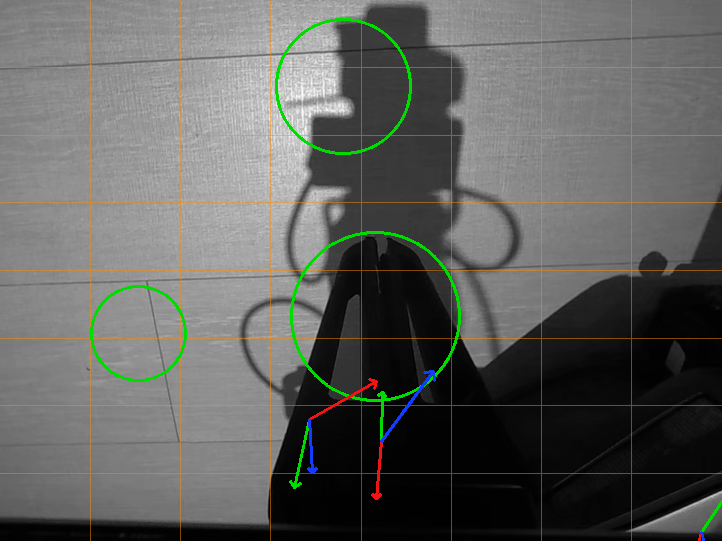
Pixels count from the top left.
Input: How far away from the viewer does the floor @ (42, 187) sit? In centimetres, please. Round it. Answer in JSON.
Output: {"estimate_cm": 44}
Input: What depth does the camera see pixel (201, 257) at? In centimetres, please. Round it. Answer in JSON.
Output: {"estimate_cm": 46}
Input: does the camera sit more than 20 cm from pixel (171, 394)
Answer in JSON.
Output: {"estimate": true}
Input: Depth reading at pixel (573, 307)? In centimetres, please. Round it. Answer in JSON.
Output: {"estimate_cm": 50}
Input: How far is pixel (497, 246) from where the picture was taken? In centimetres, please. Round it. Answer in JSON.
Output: {"estimate_cm": 47}
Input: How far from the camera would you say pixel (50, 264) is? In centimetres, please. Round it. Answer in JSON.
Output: {"estimate_cm": 46}
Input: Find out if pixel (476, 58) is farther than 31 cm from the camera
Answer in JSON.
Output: {"estimate": true}
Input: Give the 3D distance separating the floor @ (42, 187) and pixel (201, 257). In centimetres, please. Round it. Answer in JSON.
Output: {"estimate_cm": 16}
